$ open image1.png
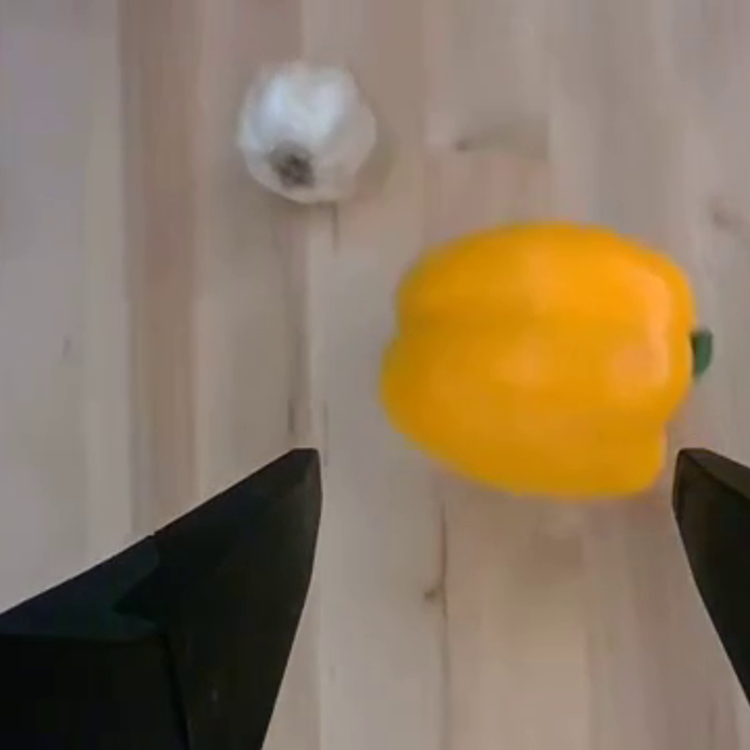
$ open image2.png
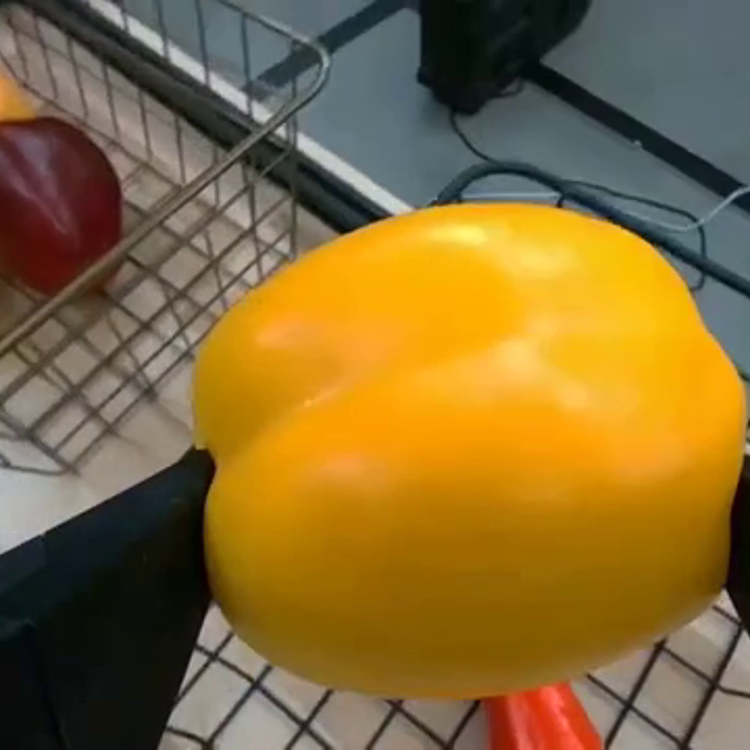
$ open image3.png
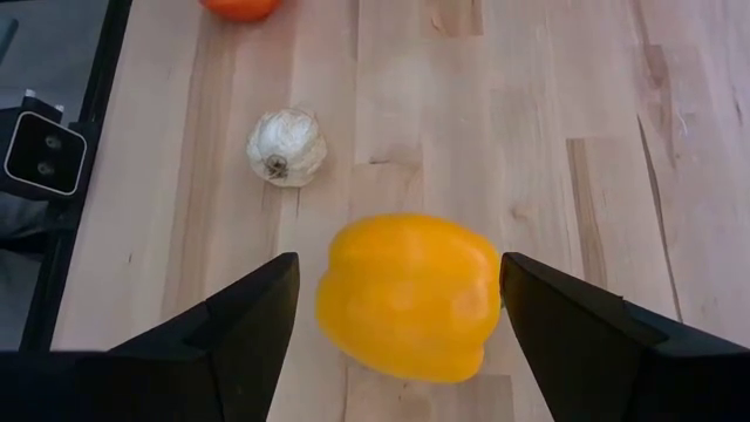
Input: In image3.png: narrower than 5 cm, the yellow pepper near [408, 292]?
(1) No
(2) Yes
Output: (1)
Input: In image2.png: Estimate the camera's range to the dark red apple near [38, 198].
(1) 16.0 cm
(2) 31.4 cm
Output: (2)
